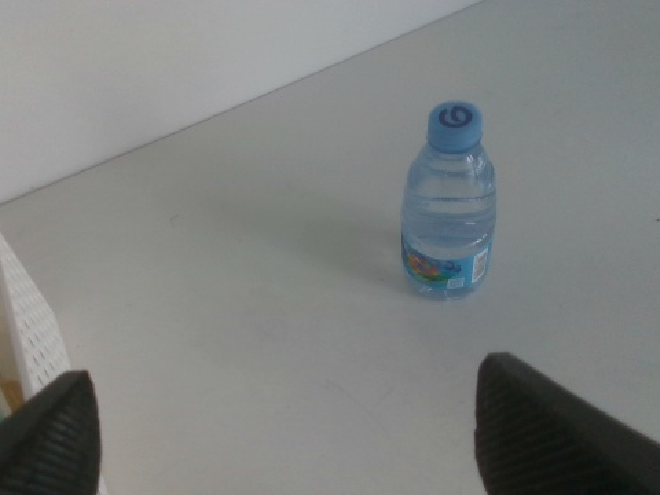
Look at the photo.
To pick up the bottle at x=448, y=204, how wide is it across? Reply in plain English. Edge to edge, the bottle at x=448, y=204 spans 2.3 in.
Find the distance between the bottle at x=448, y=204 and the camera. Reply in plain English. In camera coordinates, the bottle at x=448, y=204 has a depth of 15.6 in.
